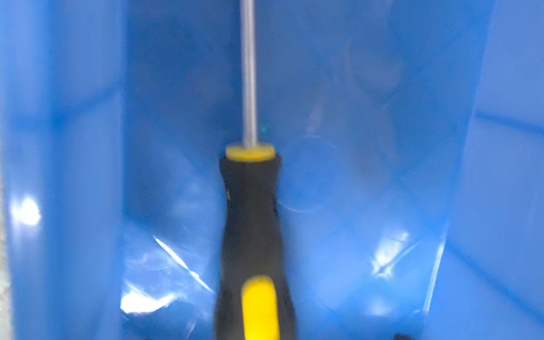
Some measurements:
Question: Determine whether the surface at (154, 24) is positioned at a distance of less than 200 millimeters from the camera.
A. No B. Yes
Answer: B. Yes

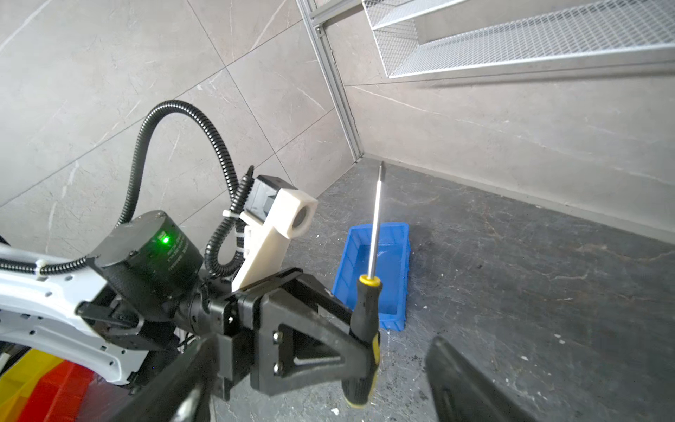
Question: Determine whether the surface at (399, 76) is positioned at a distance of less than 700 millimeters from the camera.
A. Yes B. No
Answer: A. Yes

